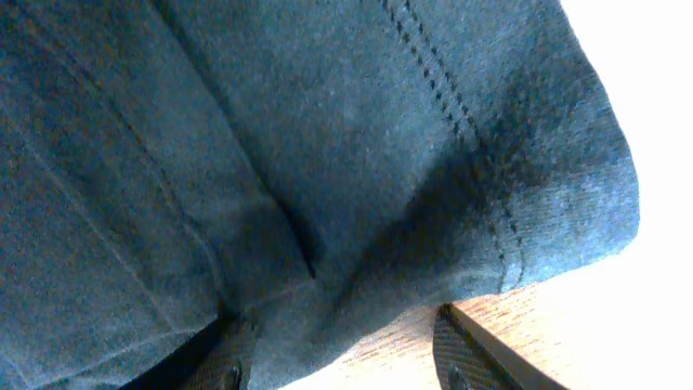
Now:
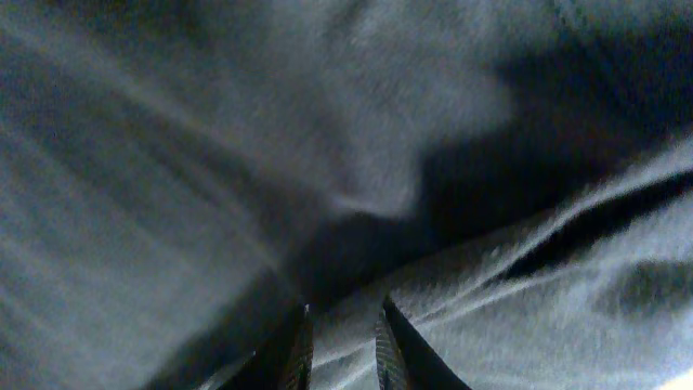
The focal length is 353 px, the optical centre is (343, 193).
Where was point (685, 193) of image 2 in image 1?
out of view
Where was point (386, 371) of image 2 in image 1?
on the gripper
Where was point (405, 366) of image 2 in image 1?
on the gripper
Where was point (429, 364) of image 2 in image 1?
on the gripper
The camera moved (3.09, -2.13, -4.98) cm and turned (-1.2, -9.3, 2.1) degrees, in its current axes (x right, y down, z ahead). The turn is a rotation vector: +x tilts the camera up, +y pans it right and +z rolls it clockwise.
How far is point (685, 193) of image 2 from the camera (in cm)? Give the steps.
Same point in image 1: out of view, so can't triangulate
Estimated depth ≈ 8.6 cm
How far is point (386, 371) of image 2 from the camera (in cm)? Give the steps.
Same point in image 1: it moves with the camera, so can't triangulate
Estimated depth ≈ 8.3 cm
